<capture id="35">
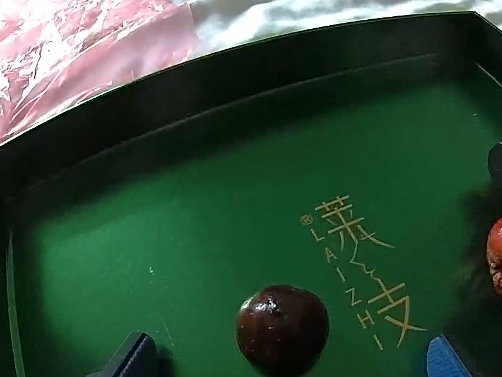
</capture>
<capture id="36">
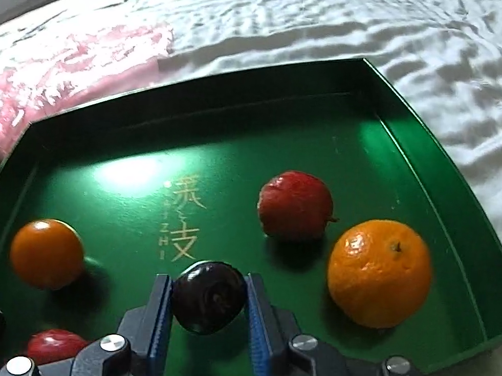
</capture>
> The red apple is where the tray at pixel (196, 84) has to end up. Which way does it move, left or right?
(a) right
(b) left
a
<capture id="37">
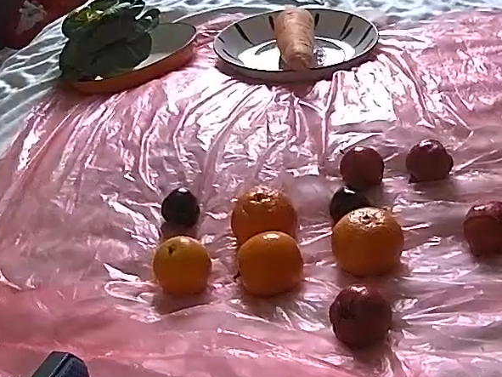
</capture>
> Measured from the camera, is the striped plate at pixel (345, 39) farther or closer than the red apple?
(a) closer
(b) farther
b
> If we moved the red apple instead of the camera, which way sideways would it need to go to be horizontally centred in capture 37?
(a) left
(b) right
a
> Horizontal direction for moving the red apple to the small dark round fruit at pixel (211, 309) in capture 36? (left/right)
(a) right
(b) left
b
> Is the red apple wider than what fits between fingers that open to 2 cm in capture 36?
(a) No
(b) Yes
b
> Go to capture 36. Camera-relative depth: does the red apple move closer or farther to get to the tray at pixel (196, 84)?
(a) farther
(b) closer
a
